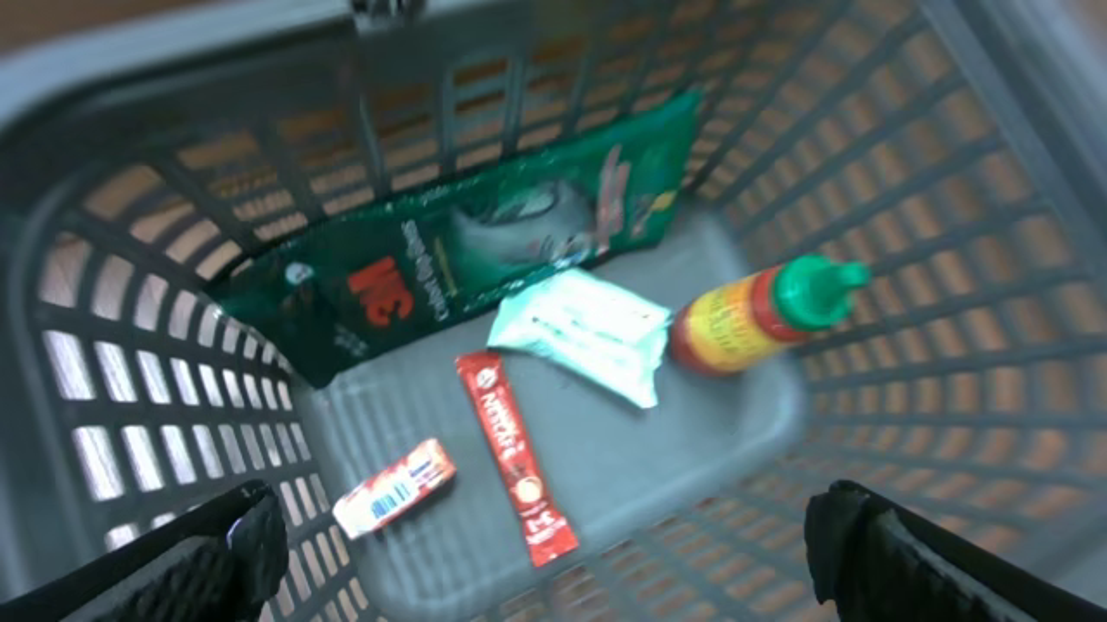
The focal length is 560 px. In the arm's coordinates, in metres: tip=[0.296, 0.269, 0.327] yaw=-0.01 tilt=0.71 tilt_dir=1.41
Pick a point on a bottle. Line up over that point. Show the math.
Bottle: pixel (758, 313)
Spot straight below the gripper: (492, 464)
Gap right in the image ~ 0.142 m
Gap up in the image ~ 0.087 m
Image right, in the arm's axes = (cos(yaw), sin(yaw)) = (cos(-0.01), sin(-0.01)) = (1.000, -0.010)
Image up, in the arm's axes = (-sin(yaw), cos(yaw)) = (0.010, 1.000)
Move = gap right * image right + gap up * image up = 0.142 * (1.000, -0.010) + 0.087 * (0.010, 1.000) = (0.143, 0.086) m
Goal = tip + move = (0.296, 0.269) + (0.143, 0.086) = (0.439, 0.355) m
Length of the move = sqrt(0.143**2 + 0.086**2) = 0.167 m
Lined up before moving (within 0.02 m)? 0.167 >= 0.02, so no
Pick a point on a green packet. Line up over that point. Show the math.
Green packet: pixel (409, 265)
Spot straight below the gripper: (492, 464)
Gap right in the image ~ -0.057 m
Gap up in the image ~ 0.116 m
Image right, in the arm's axes = (cos(yaw), sin(yaw)) = (cos(-0.01), sin(-0.01)) = (1.000, -0.010)
Image up, in the arm's axes = (-sin(yaw), cos(yaw)) = (0.010, 1.000)
Move = gap right * image right + gap up * image up = -0.057 * (1.000, -0.010) + 0.116 * (0.010, 1.000) = (-0.056, 0.117) m
Goal = tip + move = (0.296, 0.269) + (-0.056, 0.117) = (0.240, 0.386) m
Length of the move = sqrt((-0.056)**2 + 0.117**2) = 0.130 m
Lined up before moving (within 0.02 m)? 0.130 >= 0.02, so no
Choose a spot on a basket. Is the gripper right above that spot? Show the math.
Basket: pixel (213, 123)
Spot straight below the gripper: (492, 464)
Gap right in the image ~ -0.110 m
Gap up in the image ~ 0.121 m
Image right, in the arm's axes = (cos(yaw), sin(yaw)) = (cos(-0.01), sin(-0.01)) = (1.000, -0.010)
Image up, in the arm's axes = (-sin(yaw), cos(yaw)) = (0.010, 1.000)
Move = gap right * image right + gap up * image up = -0.110 * (1.000, -0.010) + 0.121 * (0.010, 1.000) = (-0.109, 0.122) m
Goal = tip + move = (0.296, 0.269) + (-0.109, 0.122) = (0.187, 0.391) m
Length of the move = sqrt((-0.109)**2 + 0.122**2) = 0.164 m
Lined up (within 0.02 m)? 0.164 >= 0.02, so no
